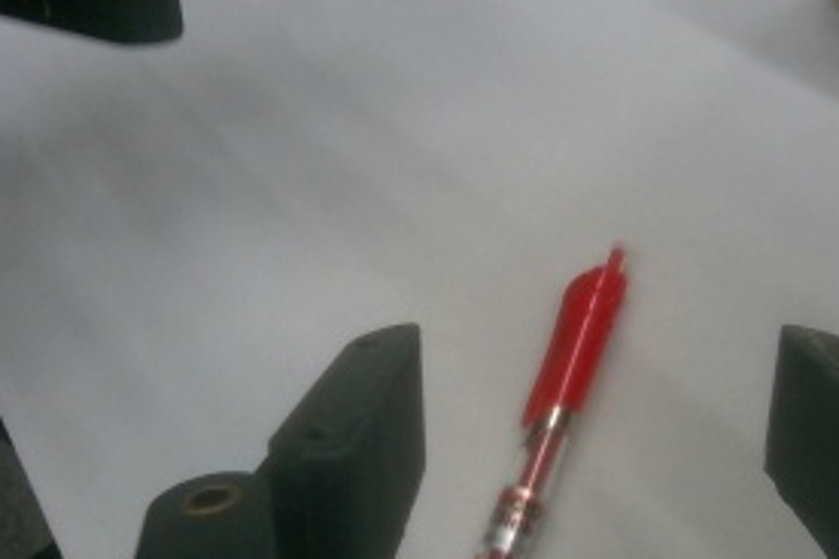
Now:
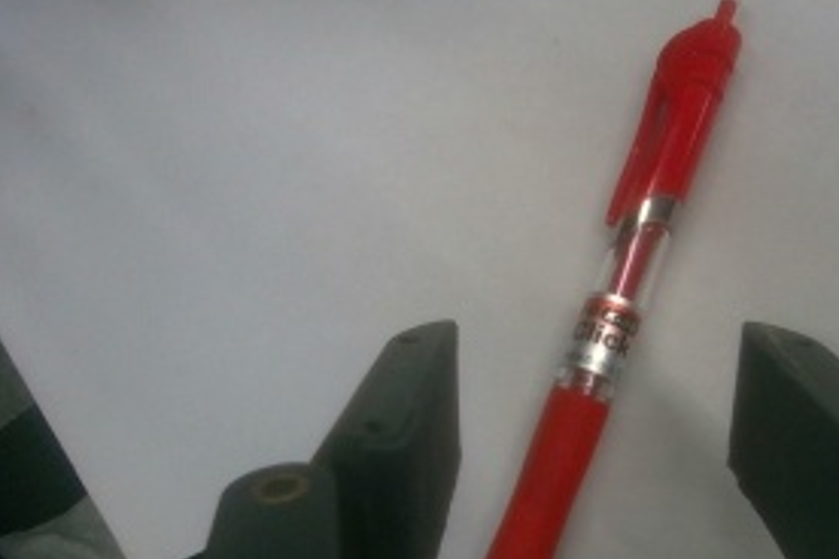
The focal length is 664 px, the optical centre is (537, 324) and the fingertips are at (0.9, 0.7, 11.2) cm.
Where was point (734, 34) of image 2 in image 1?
[621, 280]
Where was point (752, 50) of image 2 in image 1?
[640, 283]
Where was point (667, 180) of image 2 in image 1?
[568, 392]
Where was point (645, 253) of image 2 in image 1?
[549, 453]
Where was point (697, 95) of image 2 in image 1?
[592, 327]
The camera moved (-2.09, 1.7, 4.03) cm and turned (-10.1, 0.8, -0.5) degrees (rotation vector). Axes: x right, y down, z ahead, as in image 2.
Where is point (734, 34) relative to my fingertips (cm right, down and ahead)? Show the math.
Same point in image 1: (621, 280)
Lens distortion: small
Corrected for the turn = (621, 280) rotated by (10.1, -0.8, 0.5) degrees = (615, 161)
Parallax in y = 161 - 34 = 127 px
Pixels from centre = 161 - 324 = -163 px
Depth = (focal length * move down - pixels from centre * move ahead) / parallax = (664 * 1.7 - (-163) * 4.03) / 127 = (1128.8 - (-656.89)) / 127 = 1785.69 / 127 = 14.1 cm
Right of the camera = (x - centre x) * depth / focal length = (734 - 537) * 14.1 / 664 = 4.2 cm
Down from the camera = (y - centre y) * depth / focal length = (34 - 324) * 14.1 / 664 = -6.2 cm
From the fingertips = (right, down, depth) - fingertips = (4.2, -6.2, 14.1) - (0.9, 0.7, 11.2) = (3.3, -6.9, 2.9) cm
Between the fingers? no
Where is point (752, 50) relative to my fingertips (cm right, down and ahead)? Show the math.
Same point in image 1: (640, 283)
Lens distortion: small
Corrected for the turn = (640, 283) rotated by (10.1, -0.8, 0.5) degrees = (634, 164)
Parallax in x = 634 - 752 = -118 px
Pixels from centre = 634 - 537 = 97 px
Depth = (focal length * move right - pixels from centre * move ahead) / parallax = (664 * (-2.09) - 97 * 4.03) / (-118) = (-1387.76 - 390.91) / (-118) = -1778.67 / (-118) = 15.1 cm
Right of the camera = (x - centre x) * depth / focal length = (752 - 537) * 15.1 / 664 = 4.9 cm
Down from the camera = (y - centre y) * depth / focal length = (50 - 324) * 15.1 / 664 = -6.2 cm
From the fingertips = (right, down, depth) - fingertips = (4.9, -6.2, 15.1) - (0.9, 0.7, 11.2) = (4.0, -6.9, 3.9) cm
Between the fingers? no
